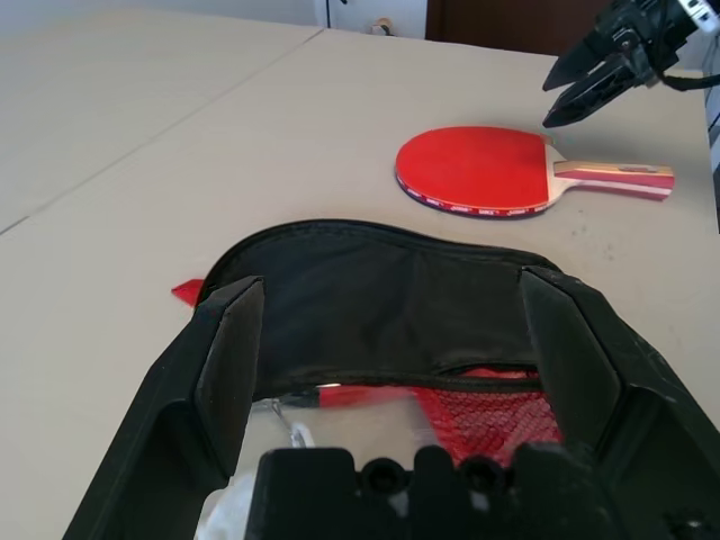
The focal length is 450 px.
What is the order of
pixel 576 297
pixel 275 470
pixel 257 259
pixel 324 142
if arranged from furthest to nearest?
pixel 324 142
pixel 257 259
pixel 576 297
pixel 275 470

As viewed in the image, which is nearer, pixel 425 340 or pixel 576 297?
pixel 576 297

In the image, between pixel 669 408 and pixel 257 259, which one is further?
pixel 257 259

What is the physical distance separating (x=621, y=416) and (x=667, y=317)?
298mm

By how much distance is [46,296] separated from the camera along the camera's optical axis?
340 mm

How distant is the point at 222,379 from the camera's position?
0.089 m

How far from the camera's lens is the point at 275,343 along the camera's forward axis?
0.300 meters

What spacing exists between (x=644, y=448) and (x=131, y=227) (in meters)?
0.417

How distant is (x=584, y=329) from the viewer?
8.8cm

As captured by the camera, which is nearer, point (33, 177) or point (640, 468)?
point (640, 468)

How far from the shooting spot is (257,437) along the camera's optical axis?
25.6cm

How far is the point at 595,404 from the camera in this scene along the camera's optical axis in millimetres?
81

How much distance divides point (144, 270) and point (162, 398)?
31.8 cm

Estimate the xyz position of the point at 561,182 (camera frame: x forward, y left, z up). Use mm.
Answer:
(426, -193, 86)

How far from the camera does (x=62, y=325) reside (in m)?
0.319

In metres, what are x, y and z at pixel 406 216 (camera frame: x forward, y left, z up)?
(0.404, -0.041, 0.051)

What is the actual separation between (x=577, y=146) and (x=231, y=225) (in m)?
0.375

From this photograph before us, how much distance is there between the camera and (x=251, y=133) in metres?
0.517

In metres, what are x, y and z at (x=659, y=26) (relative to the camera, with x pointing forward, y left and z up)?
(0.346, -0.233, 0.193)

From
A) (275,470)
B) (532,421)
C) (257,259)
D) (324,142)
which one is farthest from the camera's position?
(324,142)

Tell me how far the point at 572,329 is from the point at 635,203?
392 millimetres

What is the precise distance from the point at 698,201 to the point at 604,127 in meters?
0.146

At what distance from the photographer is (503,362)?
277mm
